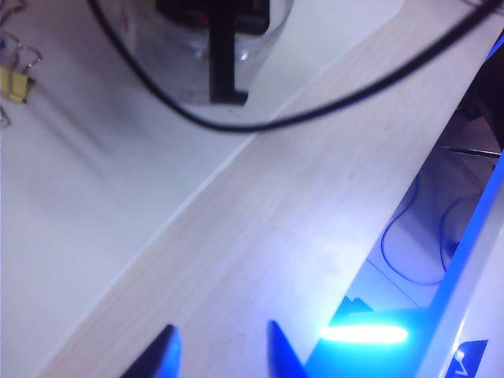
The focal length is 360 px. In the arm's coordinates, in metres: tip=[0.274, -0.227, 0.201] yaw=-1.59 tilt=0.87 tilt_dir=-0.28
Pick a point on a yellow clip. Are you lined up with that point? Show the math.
Yellow clip: pixel (16, 84)
Where the gripper would land, going straight down: (171, 316)
Gap right in the image ≈ -0.104 m
Gap up in the image ≈ 0.126 m
Image right, in the arm's axes = (cos(yaw), sin(yaw)) = (cos(-1.59), sin(-1.59)) = (-0.019, -1.000)
Image up, in the arm's axes = (-sin(yaw), cos(yaw)) = (1.000, -0.019)
Move = gap right × image right + gap up × image up = -0.104 × (-0.019, -1.000) + 0.126 × (1.000, -0.019) = (0.128, 0.102) m
Goal = tip + move = (0.274, -0.227) + (0.128, 0.102) = (0.402, -0.125) m
Length of the move = √(0.128² + 0.102²) = 0.164 m
Lined up (within 0.02 m)? 0.164 ≥ 0.02, so no
